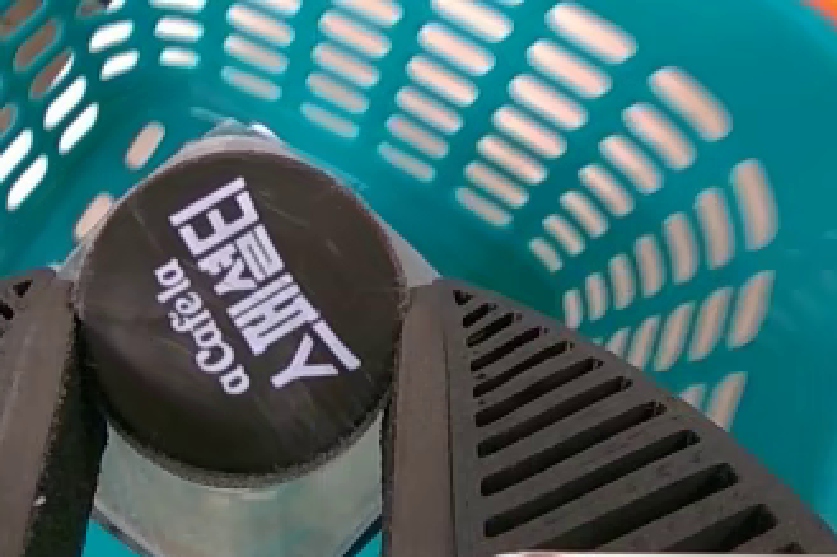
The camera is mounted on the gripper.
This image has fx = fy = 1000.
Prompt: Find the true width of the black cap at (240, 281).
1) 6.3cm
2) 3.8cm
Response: 2

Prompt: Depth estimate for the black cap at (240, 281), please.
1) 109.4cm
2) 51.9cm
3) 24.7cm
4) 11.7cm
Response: 4

